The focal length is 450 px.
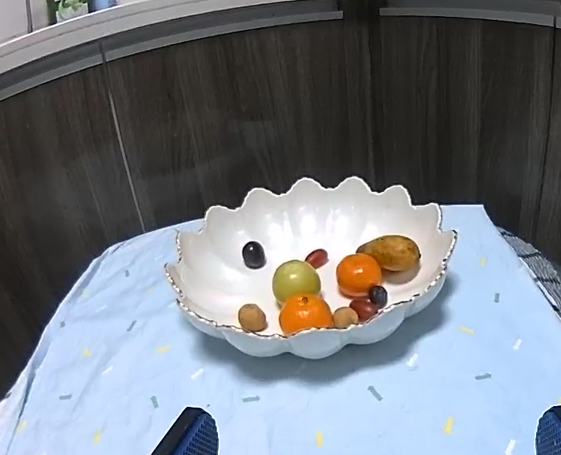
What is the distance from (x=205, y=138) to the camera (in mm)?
714

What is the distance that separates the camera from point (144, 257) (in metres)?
0.601

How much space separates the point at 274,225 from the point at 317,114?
0.305 meters

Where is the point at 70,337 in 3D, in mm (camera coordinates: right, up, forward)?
(-244, -115, 465)

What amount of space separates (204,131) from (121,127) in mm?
134

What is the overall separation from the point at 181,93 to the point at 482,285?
0.512m

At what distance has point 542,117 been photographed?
18.75 inches

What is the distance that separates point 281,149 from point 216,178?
123mm

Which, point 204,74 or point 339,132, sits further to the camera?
point 339,132

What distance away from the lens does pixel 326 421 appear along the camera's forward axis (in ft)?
1.065

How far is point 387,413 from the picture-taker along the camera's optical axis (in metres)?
0.319

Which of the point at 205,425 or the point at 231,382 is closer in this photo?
the point at 205,425

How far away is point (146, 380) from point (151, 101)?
1.397ft

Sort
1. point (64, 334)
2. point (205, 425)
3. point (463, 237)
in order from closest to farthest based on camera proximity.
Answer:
point (205, 425)
point (64, 334)
point (463, 237)

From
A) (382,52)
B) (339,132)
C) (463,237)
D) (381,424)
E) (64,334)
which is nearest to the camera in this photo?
(381,424)

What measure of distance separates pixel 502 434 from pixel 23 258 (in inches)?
27.30

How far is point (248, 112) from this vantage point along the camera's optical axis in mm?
728

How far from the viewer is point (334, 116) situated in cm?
79.8

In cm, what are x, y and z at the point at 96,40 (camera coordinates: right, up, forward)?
(-27.7, 27.3, 58.0)

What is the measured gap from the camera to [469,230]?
0.525 m

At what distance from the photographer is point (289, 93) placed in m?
0.746

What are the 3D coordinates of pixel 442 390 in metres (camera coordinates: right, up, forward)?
(0.127, -0.130, 0.326)
